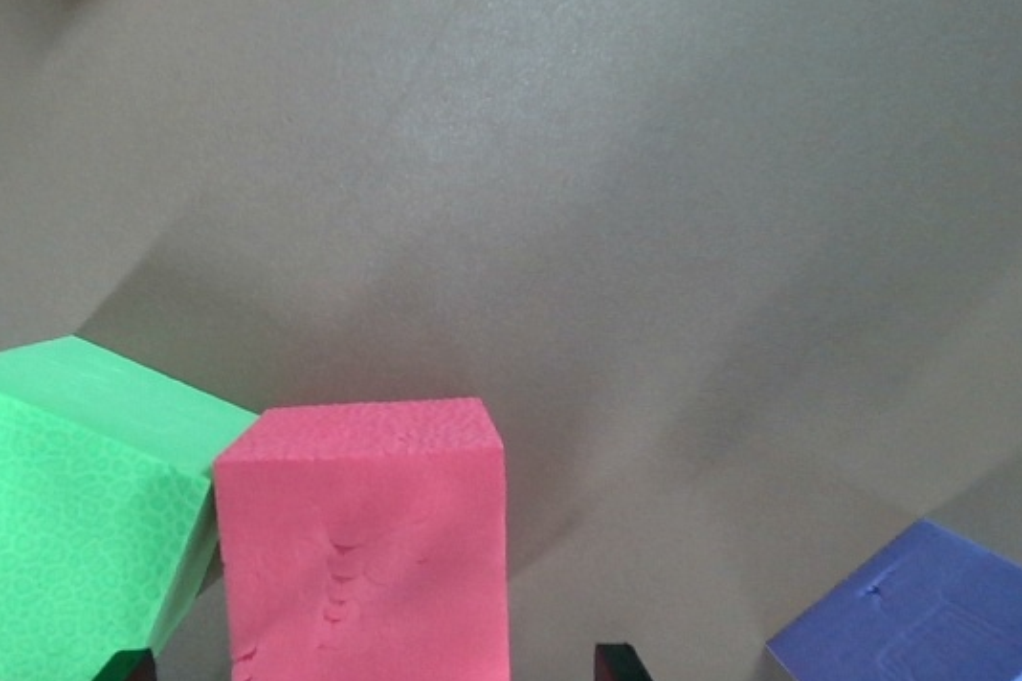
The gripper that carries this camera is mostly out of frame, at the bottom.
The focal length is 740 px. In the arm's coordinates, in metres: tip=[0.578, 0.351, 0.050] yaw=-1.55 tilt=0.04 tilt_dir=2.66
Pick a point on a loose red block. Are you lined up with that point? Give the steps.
Loose red block: pixel (362, 567)
Spot straight below the gripper: (376, 659)
Gap right in the image ~ -0.002 m
Gap up in the image ~ 0.023 m
Image right, in the arm's axes = (cos(yaw), sin(yaw)) = (cos(-1.55), sin(-1.55)) = (0.021, -1.000)
Image up, in the arm's axes = (-sin(yaw), cos(yaw)) = (1.000, 0.021)
Move = gap right * image right + gap up * image up = -0.002 * (0.021, -1.000) + 0.023 * (1.000, 0.021) = (0.023, 0.002) m
Goal = tip + move = (0.578, 0.351) + (0.023, 0.002) = (0.601, 0.353) m
Length of the move = sqrt(0.023**2 + 0.002**2) = 0.023 m
Lined up (within 0.02 m)? 0.023 >= 0.02, so no
